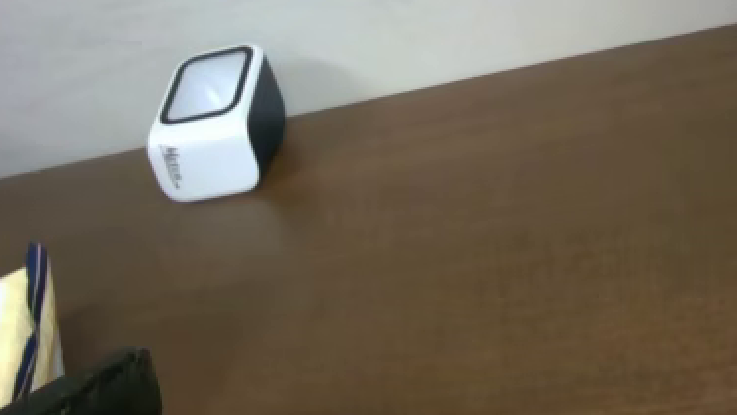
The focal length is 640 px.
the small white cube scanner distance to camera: 0.51 m
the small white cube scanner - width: 0.12 m
